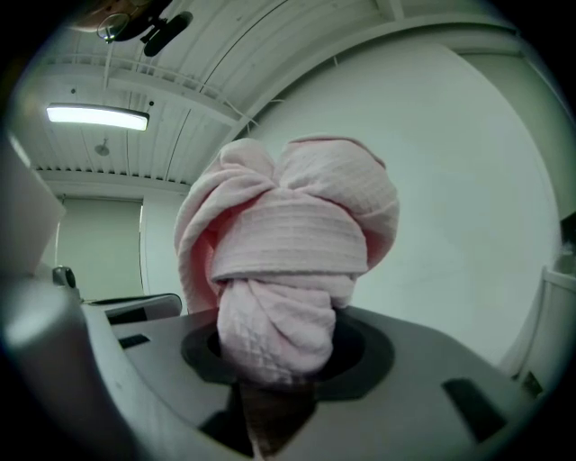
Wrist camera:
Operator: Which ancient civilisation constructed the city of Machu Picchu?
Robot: The Inca civilisation
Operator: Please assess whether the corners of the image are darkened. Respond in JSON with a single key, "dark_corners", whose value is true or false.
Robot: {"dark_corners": true}
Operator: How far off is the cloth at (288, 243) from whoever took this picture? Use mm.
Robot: I'd estimate 74 mm.
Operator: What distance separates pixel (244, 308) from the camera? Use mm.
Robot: Roughly 66 mm from the viewpoint.
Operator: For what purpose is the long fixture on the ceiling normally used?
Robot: Lighting the room
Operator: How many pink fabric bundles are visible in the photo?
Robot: One
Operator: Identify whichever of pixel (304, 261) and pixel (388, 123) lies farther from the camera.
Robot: Probably pixel (388, 123).
